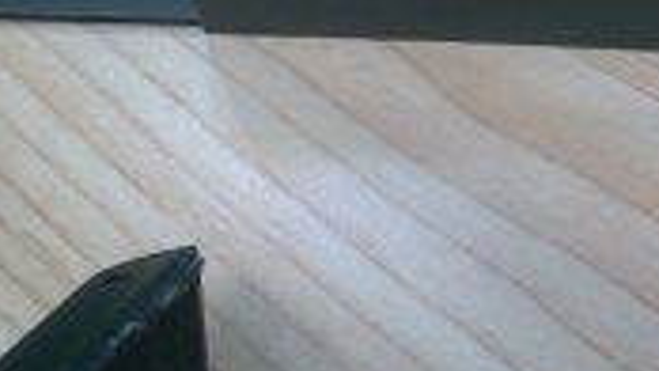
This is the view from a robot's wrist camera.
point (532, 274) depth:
10.9 cm
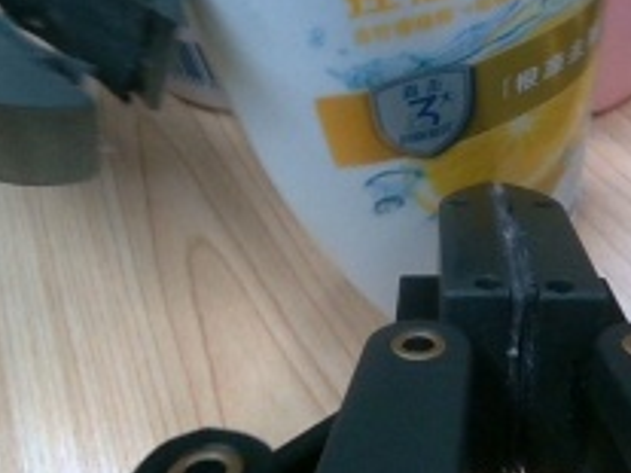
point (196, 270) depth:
16.0 cm
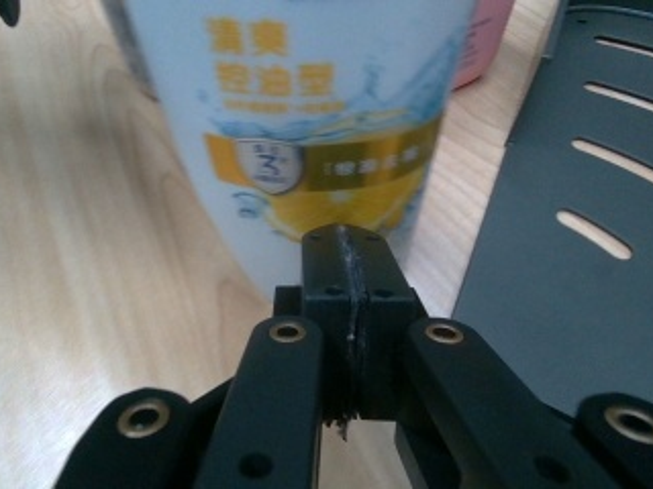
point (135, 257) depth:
15.1 cm
